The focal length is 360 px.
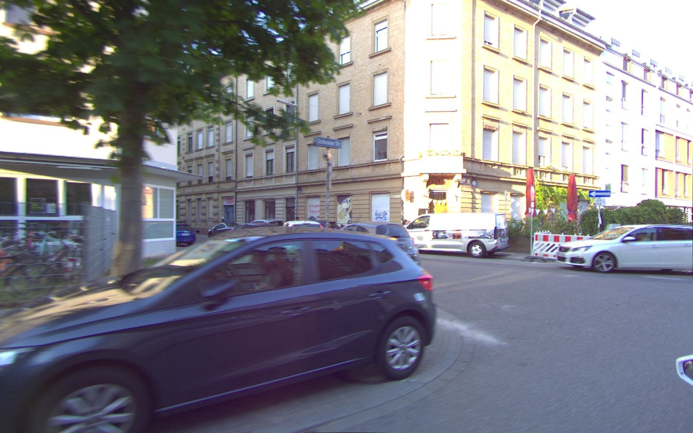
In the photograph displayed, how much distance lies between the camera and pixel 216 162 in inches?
1378

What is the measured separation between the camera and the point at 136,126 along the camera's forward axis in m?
4.27

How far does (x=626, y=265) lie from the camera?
39.1 feet

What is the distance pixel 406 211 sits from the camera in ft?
70.4

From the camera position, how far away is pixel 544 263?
12141 millimetres

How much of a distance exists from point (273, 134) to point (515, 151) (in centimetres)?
2318

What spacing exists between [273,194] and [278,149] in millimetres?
3575

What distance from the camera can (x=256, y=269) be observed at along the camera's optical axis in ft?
14.0

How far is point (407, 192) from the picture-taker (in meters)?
21.1

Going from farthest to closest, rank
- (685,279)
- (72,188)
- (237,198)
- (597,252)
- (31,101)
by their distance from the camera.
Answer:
(237,198), (72,188), (597,252), (685,279), (31,101)

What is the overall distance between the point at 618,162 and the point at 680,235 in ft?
81.7

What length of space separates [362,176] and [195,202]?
73.7 feet

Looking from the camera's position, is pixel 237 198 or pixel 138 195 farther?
pixel 237 198

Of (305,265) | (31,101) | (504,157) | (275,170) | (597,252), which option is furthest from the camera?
(275,170)

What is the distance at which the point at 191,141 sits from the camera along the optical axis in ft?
125

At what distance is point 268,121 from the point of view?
16.1 feet

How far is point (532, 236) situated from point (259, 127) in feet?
43.6

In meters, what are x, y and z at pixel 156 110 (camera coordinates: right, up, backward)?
(-2.31, 1.24, -4.25)

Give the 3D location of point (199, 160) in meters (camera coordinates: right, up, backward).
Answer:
(-15.65, 5.87, -37.04)

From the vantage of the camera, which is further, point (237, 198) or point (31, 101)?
point (237, 198)

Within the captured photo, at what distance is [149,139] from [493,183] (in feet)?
71.5

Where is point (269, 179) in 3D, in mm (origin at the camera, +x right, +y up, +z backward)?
(-6765, 3253, -29986)

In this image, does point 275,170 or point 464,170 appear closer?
point 464,170
